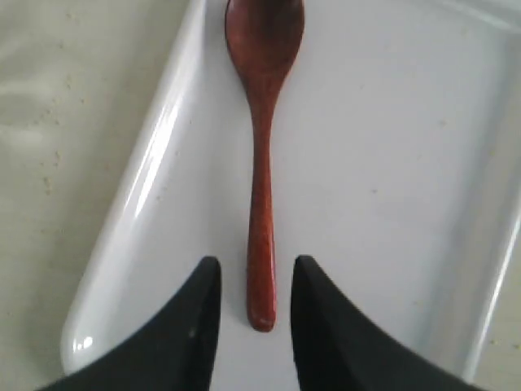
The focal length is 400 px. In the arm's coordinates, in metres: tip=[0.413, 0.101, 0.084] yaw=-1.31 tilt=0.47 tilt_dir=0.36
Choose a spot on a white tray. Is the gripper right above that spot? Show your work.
White tray: pixel (396, 140)
Where the gripper would land: (262, 259)
Offset right in the image ≈ 0.072 m
Offset up in the image ≈ 0.064 m
Image right, in the arm's axes = (cos(yaw), sin(yaw)) = (cos(-1.31), sin(-1.31)) = (0.258, -0.966)
Image up, in the arm's axes = (-sin(yaw), cos(yaw)) = (0.966, 0.258)
Move = offset right × image right + offset up × image up = 0.072 × (0.258, -0.966) + 0.064 × (0.966, 0.258) = (0.080, -0.053) m
New position = tip + move = (0.413, 0.101) + (0.080, -0.053) = (0.493, 0.048) m
Length of the move = √(0.080² + (-0.053)²) = 0.096 m
Lined up (within 0.02 m)? 0.096 ≥ 0.02, so no
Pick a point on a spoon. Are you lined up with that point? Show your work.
Spoon: pixel (264, 28)
Where the gripper would land: (262, 259)
Offset right in the image ≈ 0.000 m
Offset up in the image ≈ 0.120 m
Image right, in the arm's axes = (cos(yaw), sin(yaw)) = (cos(-1.31), sin(-1.31)) = (0.258, -0.966)
Image up, in the arm's axes = (-sin(yaw), cos(yaw)) = (0.966, 0.258)
Move = offset right × image right + offset up × image up = 0.000 × (0.258, -0.966) + 0.120 × (0.966, 0.258) = (0.116, 0.031) m
New position = tip + move = (0.413, 0.101) + (0.116, 0.031) = (0.529, 0.132) m
Length of the move = √(0.116² + 0.031²) = 0.120 m
Lined up (within 0.02 m)? 0.120 ≥ 0.02, so no
